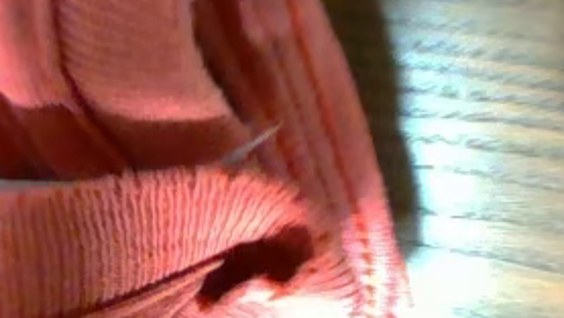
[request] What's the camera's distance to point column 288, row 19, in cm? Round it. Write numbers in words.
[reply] ten centimetres
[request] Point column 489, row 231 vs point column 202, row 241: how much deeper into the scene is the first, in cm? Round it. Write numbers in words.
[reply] two centimetres
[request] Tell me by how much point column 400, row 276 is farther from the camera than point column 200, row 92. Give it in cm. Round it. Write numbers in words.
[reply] three centimetres
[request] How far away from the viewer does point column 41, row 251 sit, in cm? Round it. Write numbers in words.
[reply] ten centimetres
